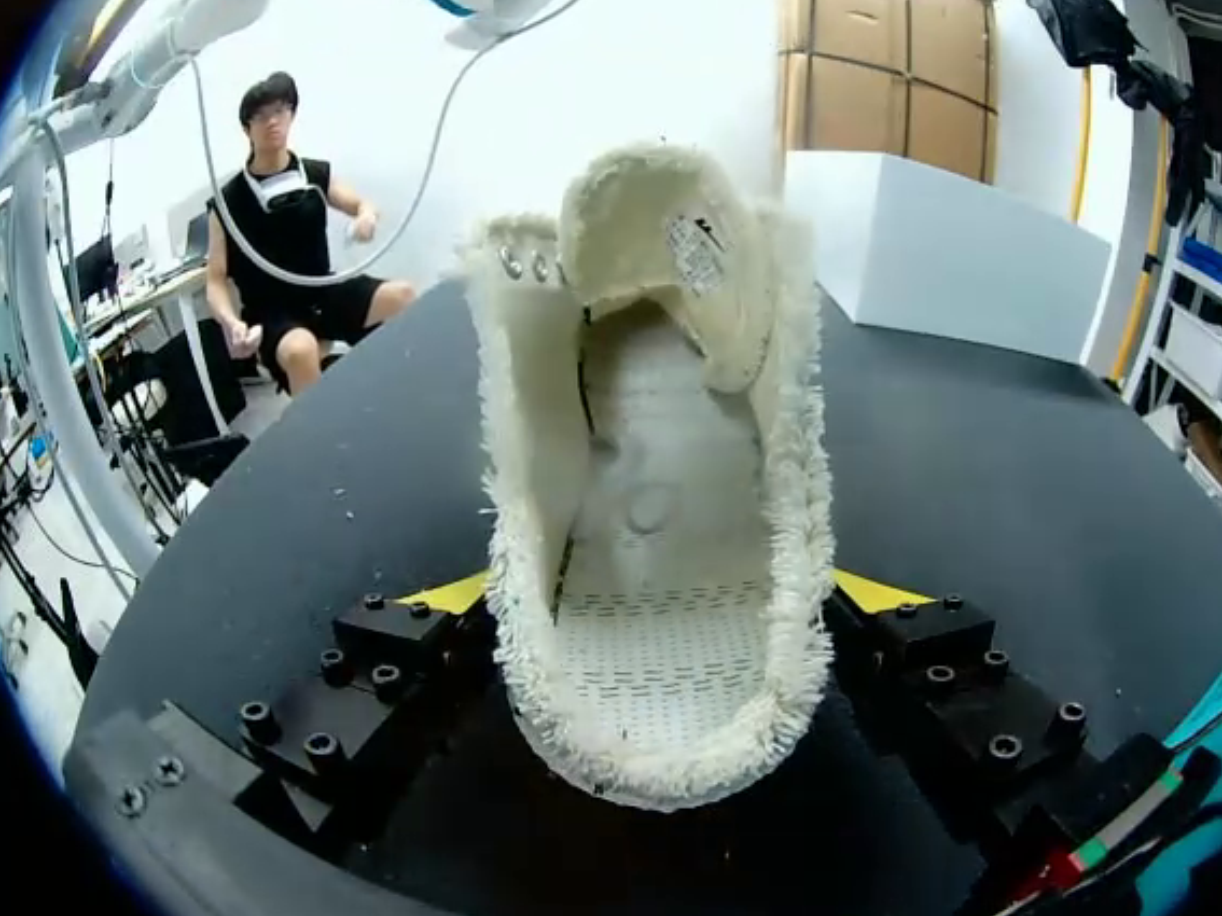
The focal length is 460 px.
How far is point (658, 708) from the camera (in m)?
0.079
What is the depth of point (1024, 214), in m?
0.270
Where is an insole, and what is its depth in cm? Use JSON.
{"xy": [669, 578], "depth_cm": 11.4}
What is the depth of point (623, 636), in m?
0.099
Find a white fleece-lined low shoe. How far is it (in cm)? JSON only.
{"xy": [669, 712], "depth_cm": 7.8}
